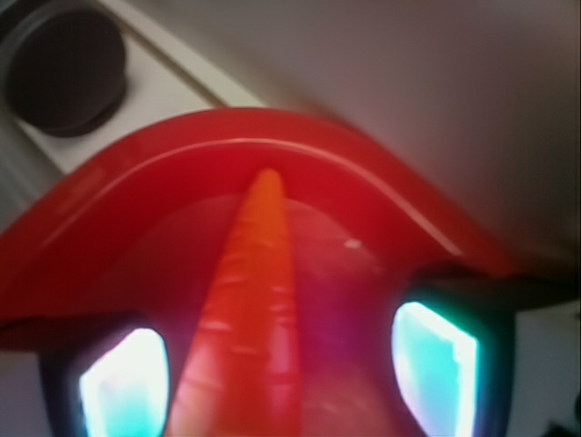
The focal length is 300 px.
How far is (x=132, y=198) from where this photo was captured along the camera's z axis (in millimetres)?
63

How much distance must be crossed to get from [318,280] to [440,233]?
0.097ft

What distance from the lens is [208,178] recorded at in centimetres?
6.9

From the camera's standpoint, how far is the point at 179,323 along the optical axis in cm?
7.0

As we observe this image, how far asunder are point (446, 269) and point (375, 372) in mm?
30

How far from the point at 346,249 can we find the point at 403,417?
0.043 metres

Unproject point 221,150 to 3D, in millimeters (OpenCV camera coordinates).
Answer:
(-12, -16, 65)

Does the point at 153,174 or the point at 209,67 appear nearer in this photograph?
the point at 153,174

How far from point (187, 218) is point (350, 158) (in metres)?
0.041

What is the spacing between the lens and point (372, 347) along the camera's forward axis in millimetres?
72

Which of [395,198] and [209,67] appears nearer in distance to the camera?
[395,198]

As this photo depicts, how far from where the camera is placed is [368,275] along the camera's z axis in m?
0.075

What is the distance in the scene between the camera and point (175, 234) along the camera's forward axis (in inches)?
2.85

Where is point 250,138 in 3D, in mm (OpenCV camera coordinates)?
(-6, -18, 64)

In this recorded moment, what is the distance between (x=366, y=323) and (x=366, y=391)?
0.052ft

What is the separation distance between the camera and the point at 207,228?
0.073 meters

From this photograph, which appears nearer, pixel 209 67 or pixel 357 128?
pixel 357 128

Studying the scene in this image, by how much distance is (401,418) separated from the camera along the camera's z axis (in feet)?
0.225

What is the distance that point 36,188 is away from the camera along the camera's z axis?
0.266ft

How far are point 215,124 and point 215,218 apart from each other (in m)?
0.022

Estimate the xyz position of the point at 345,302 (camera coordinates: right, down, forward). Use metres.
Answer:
(0.017, 0.020, 0.073)
